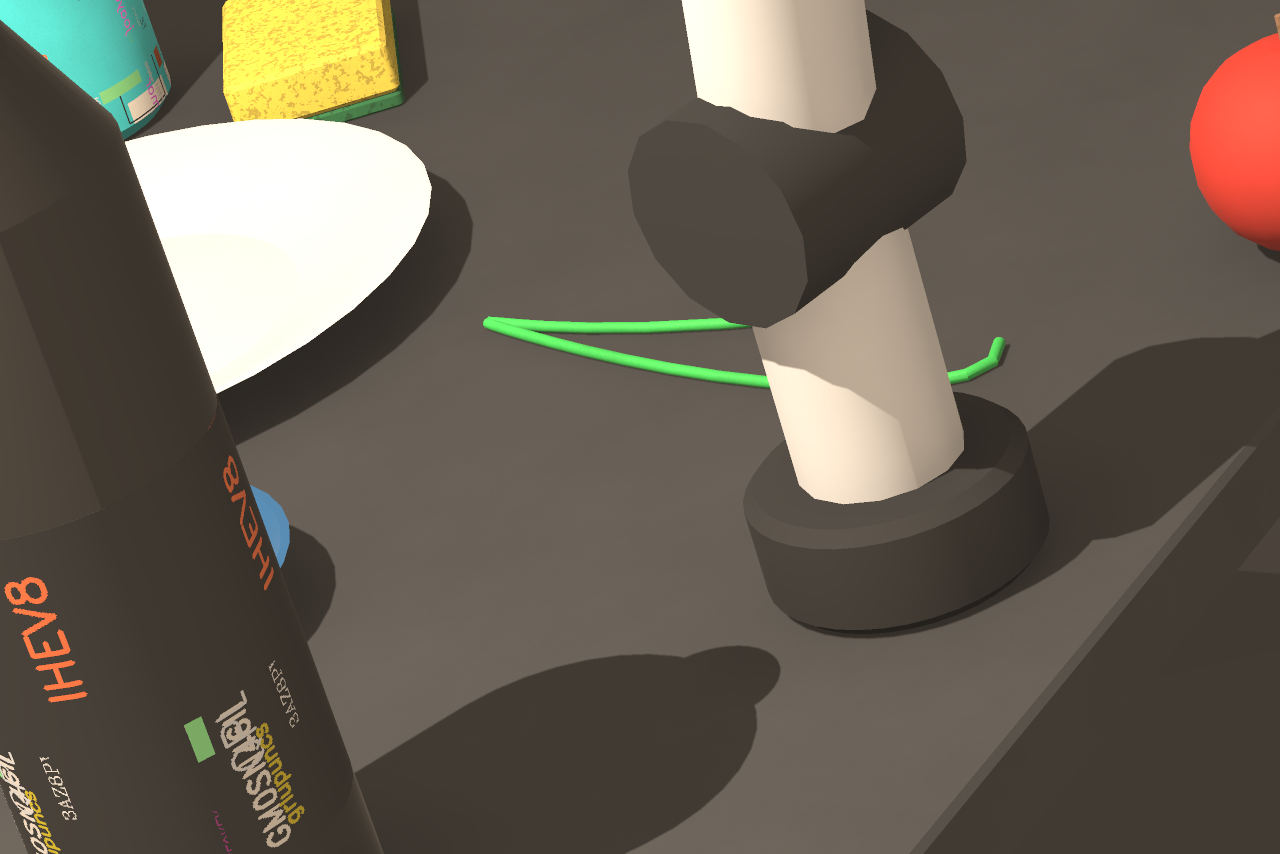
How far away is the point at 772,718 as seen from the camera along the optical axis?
117.0cm

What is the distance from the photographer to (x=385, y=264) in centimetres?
146.4

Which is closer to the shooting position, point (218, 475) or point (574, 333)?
point (218, 475)

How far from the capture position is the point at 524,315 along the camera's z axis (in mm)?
1447

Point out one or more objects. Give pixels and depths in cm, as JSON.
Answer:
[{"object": "sponge", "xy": [310, 59], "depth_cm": 164.2}]

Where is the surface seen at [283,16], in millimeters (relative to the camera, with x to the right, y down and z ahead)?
(-143, -164, 1693)

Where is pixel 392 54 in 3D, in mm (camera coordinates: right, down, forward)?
(-97, -146, 1656)

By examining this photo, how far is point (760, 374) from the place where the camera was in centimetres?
135.8

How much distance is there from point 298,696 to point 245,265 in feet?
1.54

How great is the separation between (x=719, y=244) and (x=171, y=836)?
0.727ft

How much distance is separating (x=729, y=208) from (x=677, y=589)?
0.15 m

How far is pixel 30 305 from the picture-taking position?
1.01 meters

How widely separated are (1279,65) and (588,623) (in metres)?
0.28

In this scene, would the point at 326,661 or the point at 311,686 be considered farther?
the point at 326,661

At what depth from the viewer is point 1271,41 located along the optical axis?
4.303 feet

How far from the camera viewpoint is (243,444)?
4.655ft

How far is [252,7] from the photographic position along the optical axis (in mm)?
1712

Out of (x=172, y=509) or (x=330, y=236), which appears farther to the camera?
(x=330, y=236)
